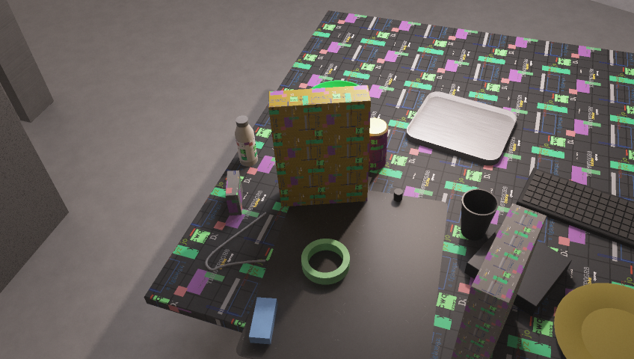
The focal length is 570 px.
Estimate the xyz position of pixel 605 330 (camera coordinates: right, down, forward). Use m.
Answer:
(0.552, 0.288, 1.081)

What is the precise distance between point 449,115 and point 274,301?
29.08 inches

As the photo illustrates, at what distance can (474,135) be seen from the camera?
148.2cm

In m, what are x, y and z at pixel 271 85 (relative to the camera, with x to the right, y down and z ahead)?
(-0.220, -0.456, 2.751)

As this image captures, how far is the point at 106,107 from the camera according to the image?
2683 mm

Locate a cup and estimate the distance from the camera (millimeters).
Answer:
[478, 205], 1245 millimeters

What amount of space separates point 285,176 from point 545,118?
2.460 feet

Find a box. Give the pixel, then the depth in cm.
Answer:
[321,144], 120.2 cm

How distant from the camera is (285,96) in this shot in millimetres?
1147

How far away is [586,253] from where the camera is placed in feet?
3.975

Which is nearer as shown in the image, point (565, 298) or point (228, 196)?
point (565, 298)

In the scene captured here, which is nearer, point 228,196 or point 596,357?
point 596,357

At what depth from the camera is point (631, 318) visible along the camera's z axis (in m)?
1.096

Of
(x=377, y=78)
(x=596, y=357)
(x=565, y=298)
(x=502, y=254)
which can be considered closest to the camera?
(x=502, y=254)

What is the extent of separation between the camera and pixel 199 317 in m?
1.160

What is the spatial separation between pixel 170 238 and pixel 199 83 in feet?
3.190

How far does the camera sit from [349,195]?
132.1 cm

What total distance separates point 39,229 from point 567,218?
5.855 ft

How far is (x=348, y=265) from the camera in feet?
3.888
